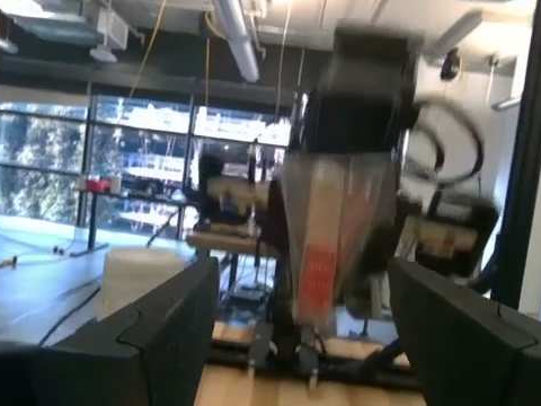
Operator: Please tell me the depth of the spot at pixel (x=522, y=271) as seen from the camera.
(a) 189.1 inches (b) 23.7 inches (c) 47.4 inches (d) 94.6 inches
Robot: (b) 23.7 inches
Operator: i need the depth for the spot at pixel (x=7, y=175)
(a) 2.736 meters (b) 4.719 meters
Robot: (b) 4.719 meters
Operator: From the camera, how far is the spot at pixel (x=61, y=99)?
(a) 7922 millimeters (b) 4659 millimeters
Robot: (b) 4659 millimeters
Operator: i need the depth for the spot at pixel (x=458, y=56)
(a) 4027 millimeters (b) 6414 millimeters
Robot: (a) 4027 millimeters
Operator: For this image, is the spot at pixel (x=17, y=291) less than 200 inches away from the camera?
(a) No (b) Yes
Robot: (b) Yes
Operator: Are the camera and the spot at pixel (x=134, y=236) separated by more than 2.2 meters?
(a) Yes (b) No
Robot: (a) Yes
